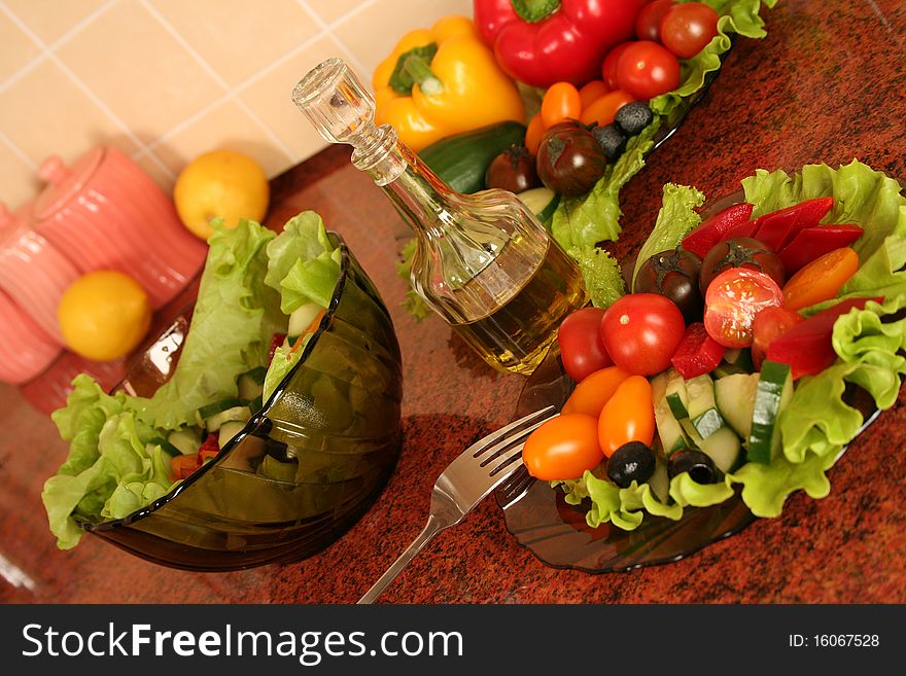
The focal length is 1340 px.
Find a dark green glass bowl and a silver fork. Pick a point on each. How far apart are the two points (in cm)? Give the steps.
Dark green glass bowl: at (293, 446), depth ≈ 66.3 cm
Silver fork: at (467, 487), depth ≈ 67.5 cm
Gap in the image plane ≈ 8.9 cm
Depth gap = 67.5 - 66.3 = 1.2 cm
Straight-line distance = √(gap in the image plane² + depth gap²) = √(8.9² + 1.2²) = 9.0 cm
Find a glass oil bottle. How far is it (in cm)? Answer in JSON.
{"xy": [456, 235], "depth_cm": 70.9}
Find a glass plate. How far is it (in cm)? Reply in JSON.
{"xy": [606, 539], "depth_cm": 61.9}
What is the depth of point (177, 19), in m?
1.07
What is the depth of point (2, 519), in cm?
104.1
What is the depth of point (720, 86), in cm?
84.3
